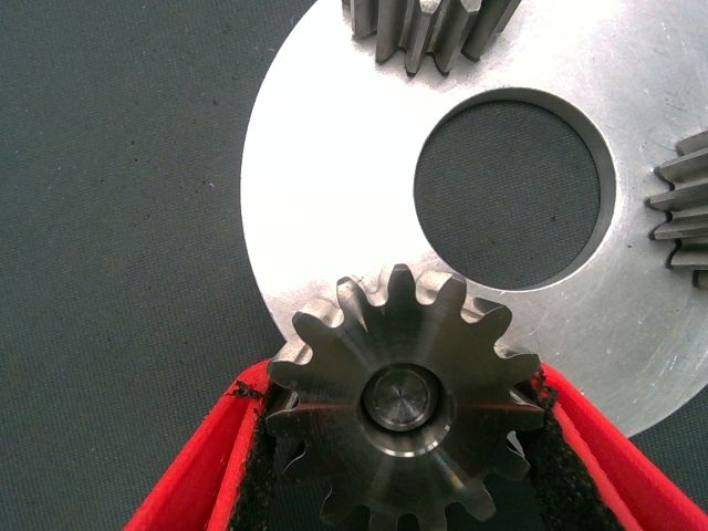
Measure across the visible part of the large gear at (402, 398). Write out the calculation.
Actual size ≈ 4.3 cm
Edge pixels: (283, 398), (524, 398)
Size in the image = 524 − 283 = 241 px
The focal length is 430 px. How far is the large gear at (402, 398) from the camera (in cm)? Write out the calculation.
Distance = focal length × actual size ÷ size in the image = 430 × 4.3 ÷ 241 = 7.7 cm
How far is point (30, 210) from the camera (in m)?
0.12
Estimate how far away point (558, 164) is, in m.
0.12
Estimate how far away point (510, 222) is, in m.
0.12
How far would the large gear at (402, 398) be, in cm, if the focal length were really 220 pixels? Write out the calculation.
Distance = focal length × actual size ÷ size in the image = 220 × 4.3 ÷ 241 = 3.9 cm
